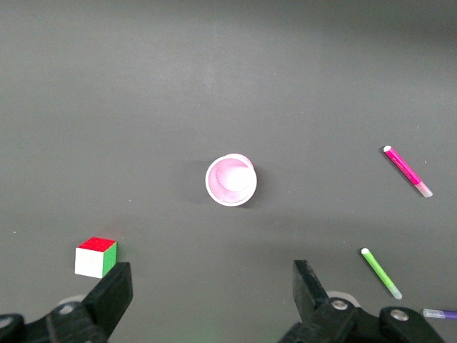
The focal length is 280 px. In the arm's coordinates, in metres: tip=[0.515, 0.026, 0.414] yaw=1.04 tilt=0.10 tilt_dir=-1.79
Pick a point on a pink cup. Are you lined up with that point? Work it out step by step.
Pink cup: pixel (230, 180)
Spot straight below the gripper: (245, 181)
Offset right in the image ≈ -0.029 m
Offset up in the image ≈ 0.002 m
Image right, in the arm's axes = (cos(yaw), sin(yaw)) = (cos(1.04), sin(1.04)) = (0.506, 0.862)
Image up, in the arm's axes = (-sin(yaw), cos(yaw)) = (-0.862, 0.506)
Move = offset right × image right + offset up × image up = -0.029 × (0.506, 0.862) + 0.002 × (-0.862, 0.506) = (-0.016, -0.024) m
Goal = tip + move = (0.515, 0.026) + (-0.016, -0.024) = (0.499, 0.002) m
Distance to move = √((-0.016)² + (-0.024)²) = 0.029 m
Lined up (within 0.02 m)? 0.029 ≥ 0.02, so no
